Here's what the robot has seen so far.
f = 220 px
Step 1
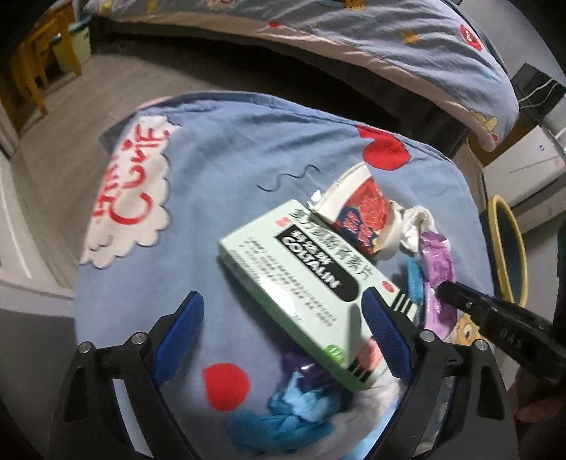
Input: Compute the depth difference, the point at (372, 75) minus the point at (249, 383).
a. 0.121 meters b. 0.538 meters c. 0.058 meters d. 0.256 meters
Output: d.
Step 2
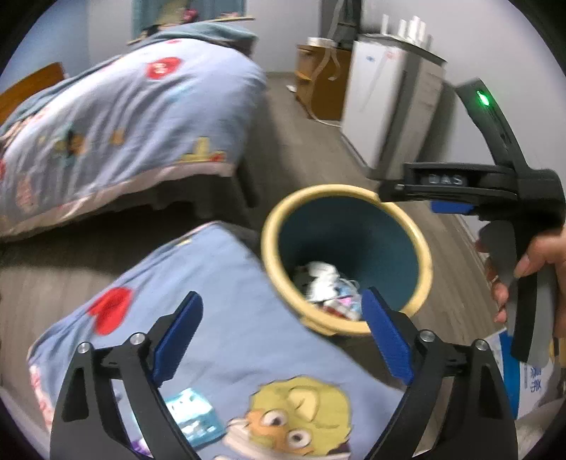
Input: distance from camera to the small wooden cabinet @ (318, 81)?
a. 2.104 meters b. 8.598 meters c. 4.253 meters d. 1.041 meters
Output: d.
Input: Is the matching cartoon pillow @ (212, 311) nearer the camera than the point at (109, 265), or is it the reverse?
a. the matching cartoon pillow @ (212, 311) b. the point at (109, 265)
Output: a.
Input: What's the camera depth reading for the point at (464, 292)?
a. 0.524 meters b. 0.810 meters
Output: a.
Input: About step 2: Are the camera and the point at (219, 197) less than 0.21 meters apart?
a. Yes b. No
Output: b.
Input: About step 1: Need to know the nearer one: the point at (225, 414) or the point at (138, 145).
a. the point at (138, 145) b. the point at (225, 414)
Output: b.
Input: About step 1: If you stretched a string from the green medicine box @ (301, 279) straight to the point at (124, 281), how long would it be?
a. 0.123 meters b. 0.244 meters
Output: a.
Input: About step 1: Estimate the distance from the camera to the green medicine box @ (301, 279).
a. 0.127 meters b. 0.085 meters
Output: a.
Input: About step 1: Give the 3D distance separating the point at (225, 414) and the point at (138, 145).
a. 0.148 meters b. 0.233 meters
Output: b.
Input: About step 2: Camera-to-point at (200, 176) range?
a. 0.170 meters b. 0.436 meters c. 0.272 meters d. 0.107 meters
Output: b.
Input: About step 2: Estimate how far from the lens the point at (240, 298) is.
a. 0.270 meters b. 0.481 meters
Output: a.
